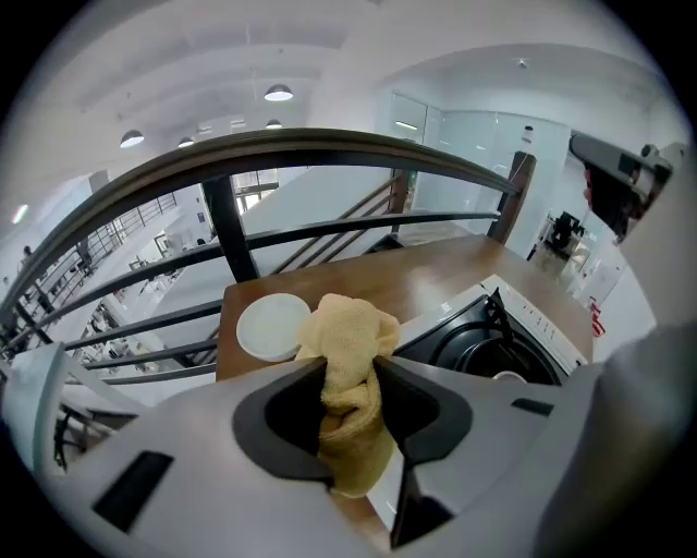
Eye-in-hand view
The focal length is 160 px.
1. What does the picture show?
A wide-angle view of a gripper holding a yellow cloth over a wooden table with a white round dish and a black-and-white appliance, beside a railing overlooking a large bright room.
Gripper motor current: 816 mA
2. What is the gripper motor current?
The gripper motor current is 816 mA.
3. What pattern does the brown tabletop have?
Wood grain
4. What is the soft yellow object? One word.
Cloth
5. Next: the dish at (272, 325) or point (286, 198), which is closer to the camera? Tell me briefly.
The dish at (272, 325) is closer.
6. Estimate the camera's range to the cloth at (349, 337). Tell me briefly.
0.091 m, roughly.
